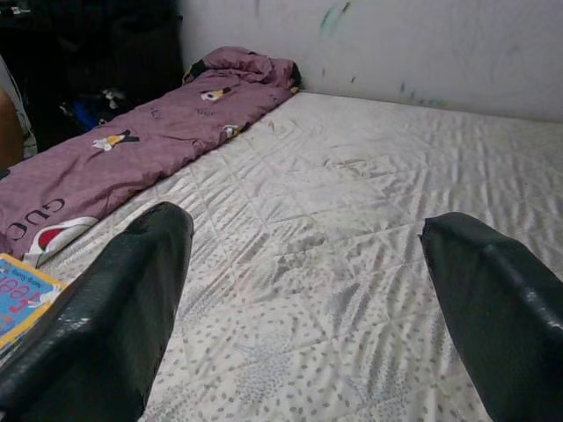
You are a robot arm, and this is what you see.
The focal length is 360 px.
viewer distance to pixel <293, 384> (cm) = 44
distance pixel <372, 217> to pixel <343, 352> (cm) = 31
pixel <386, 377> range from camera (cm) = 44
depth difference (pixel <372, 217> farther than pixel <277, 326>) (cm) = 20
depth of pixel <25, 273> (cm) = 59
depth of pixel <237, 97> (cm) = 124
